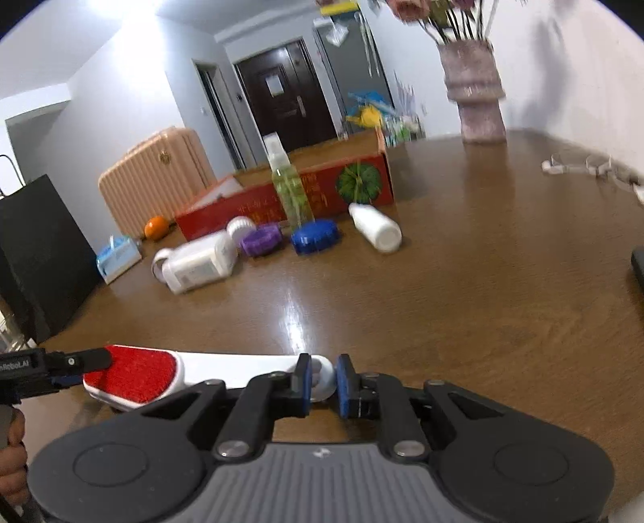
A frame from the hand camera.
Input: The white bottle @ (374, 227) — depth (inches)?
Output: I'd say 10.7 in.
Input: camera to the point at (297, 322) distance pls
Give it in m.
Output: Depth: 0.238 m.
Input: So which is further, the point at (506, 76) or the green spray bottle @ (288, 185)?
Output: the point at (506, 76)
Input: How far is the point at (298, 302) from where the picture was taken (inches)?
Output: The depth is 10.2 in.
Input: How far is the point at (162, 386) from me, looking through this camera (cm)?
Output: I'd estimate 17.3 cm.
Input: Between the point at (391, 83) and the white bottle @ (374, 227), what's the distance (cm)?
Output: It comes to 288.0 cm.
